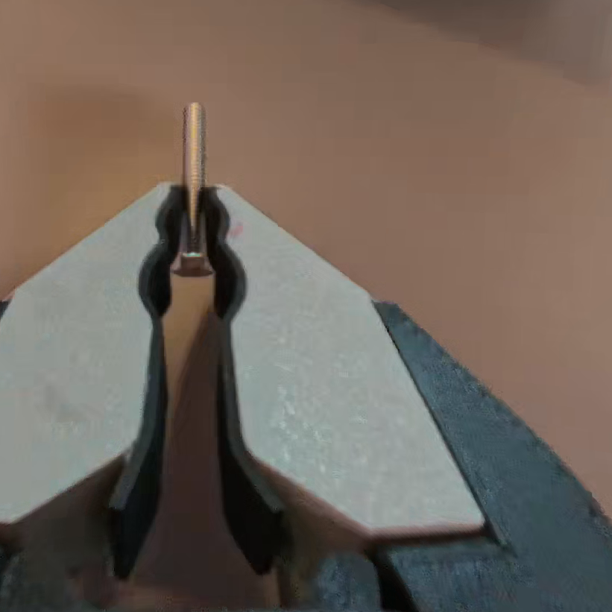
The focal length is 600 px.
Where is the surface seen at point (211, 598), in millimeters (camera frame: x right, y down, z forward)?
(-27, 73, 160)

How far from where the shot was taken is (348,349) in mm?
90

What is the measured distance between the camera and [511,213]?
204mm

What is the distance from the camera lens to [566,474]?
0.08m

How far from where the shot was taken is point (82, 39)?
0.21 meters

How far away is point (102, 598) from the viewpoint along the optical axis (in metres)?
0.15

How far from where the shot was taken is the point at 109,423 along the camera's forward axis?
74mm

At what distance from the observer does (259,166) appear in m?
0.20

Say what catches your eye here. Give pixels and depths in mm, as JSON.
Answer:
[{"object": "bolt", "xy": [192, 147], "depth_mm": 146}, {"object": "desk", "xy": [486, 147], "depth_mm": 211}]

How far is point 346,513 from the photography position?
0.07 metres
